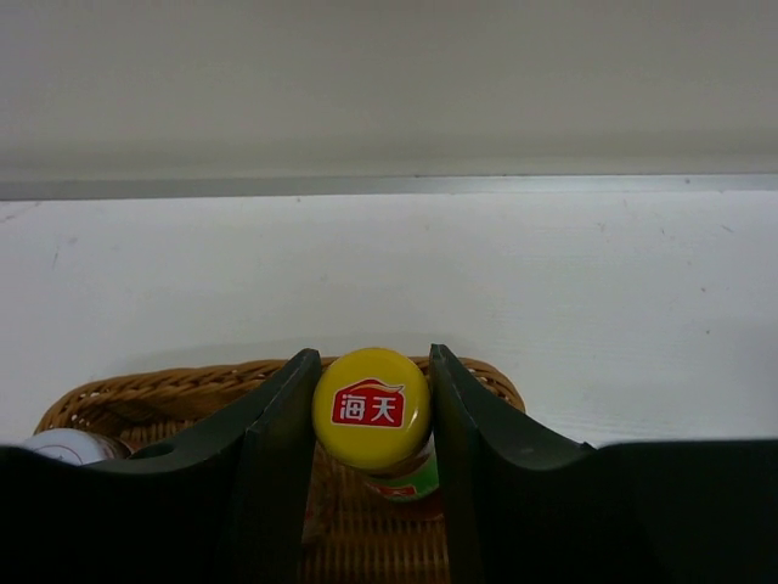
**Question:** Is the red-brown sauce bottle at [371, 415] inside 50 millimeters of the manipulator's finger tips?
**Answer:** Yep.

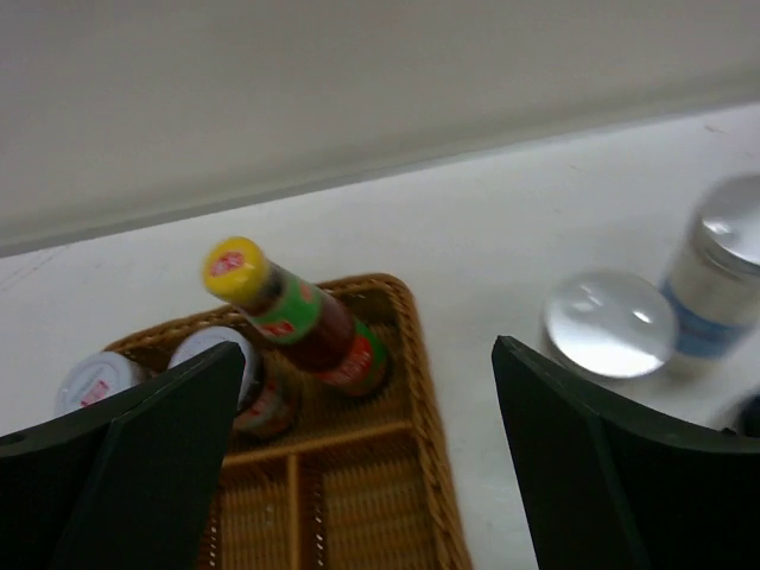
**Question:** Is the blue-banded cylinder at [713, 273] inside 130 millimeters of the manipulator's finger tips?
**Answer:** Nope.

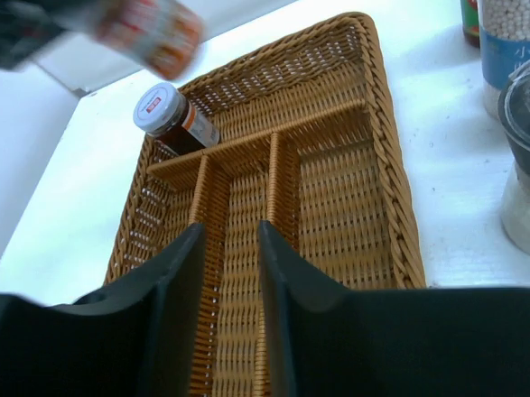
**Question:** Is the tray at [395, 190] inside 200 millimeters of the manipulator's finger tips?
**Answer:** Yep.

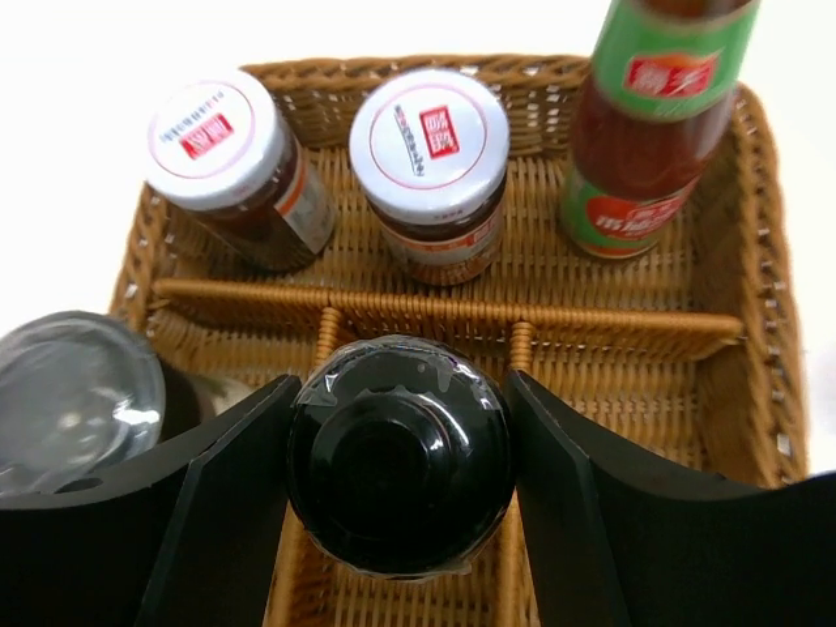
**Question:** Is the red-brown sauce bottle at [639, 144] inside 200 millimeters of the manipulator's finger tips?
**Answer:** Yep.

